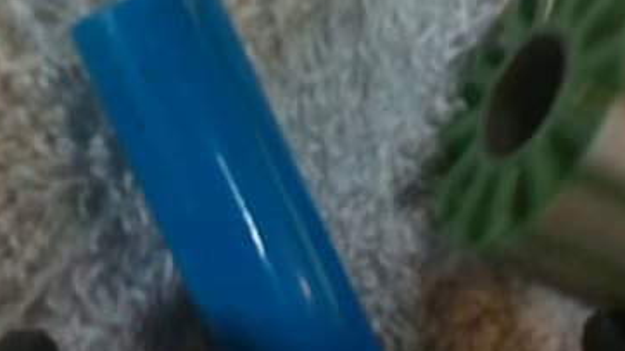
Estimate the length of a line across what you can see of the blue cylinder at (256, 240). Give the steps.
Real size ≈ 1.7 cm
Endpoints: (182, 274), (317, 213)
Size in pixels = √((317 − 182)² + (274 − 213)²) = 148 px
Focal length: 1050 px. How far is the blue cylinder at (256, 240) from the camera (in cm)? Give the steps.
Depth = focal length × real size ÷ size in pixels = 1050 × 1.7 ÷ 148 = 12.1 cm
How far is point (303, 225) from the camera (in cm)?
11.9
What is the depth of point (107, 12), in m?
0.117
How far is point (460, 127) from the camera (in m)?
0.134
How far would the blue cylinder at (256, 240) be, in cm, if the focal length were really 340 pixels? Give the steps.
Depth = focal length × real size ÷ size in pixels = 340 × 1.7 ÷ 148 = 3.9 cm
